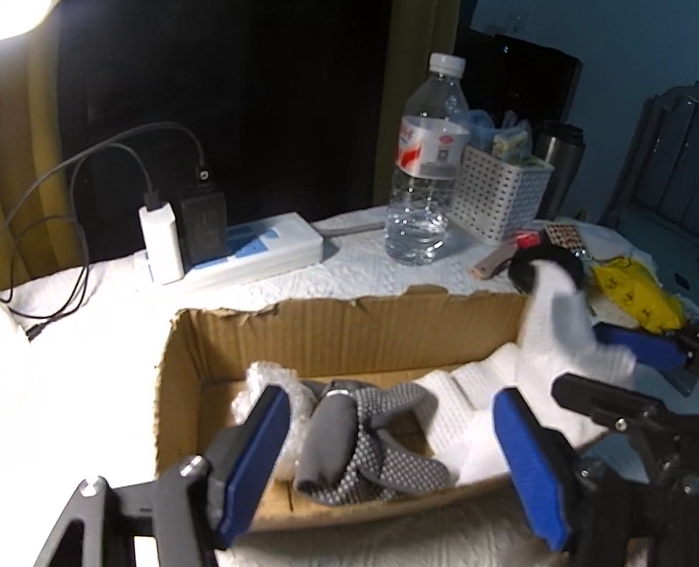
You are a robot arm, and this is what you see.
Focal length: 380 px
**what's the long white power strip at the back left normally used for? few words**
powering several devices

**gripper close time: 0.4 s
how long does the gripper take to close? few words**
0.4 s

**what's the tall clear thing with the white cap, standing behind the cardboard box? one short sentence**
It's a plastic water bottle.

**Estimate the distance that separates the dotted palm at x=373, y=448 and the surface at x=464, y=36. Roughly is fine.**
1.63 metres

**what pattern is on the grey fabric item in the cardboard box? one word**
Dots

